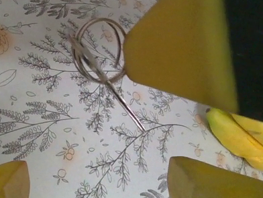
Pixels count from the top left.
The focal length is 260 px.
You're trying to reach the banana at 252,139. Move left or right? Right.
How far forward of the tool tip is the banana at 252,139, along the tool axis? 15.3 cm in the pointing direction.
